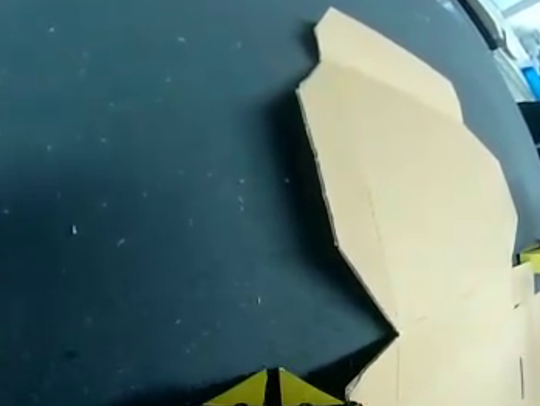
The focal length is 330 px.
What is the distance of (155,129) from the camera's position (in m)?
0.106

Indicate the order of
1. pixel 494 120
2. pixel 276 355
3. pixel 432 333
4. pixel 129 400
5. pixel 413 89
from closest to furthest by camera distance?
1. pixel 129 400
2. pixel 276 355
3. pixel 432 333
4. pixel 413 89
5. pixel 494 120

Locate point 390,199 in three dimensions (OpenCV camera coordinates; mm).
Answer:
(59, -3, 153)

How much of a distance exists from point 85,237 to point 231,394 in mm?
62

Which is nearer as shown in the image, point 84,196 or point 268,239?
point 84,196

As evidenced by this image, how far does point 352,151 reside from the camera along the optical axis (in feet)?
0.477

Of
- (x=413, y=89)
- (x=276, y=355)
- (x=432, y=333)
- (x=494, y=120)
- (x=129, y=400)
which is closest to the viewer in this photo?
(x=129, y=400)

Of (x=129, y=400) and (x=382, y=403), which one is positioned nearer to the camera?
(x=129, y=400)

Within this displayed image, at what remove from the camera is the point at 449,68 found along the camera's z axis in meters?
0.312

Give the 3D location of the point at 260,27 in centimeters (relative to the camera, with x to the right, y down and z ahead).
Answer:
(-0.5, -9.4, 15.6)

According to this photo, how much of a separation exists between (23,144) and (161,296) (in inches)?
2.64

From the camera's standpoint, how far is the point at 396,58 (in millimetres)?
214

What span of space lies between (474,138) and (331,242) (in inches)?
8.92

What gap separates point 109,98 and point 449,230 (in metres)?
0.190

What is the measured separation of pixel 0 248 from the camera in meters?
0.069

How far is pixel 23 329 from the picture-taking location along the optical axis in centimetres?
6.5

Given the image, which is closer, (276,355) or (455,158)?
(276,355)

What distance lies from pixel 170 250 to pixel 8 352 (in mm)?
59

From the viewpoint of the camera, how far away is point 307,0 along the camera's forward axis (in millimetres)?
193

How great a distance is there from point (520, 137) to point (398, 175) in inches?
19.48

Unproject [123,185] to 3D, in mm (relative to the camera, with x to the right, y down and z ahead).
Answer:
(-45, -7, 94)

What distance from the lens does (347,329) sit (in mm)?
119

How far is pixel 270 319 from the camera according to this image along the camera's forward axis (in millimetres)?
104
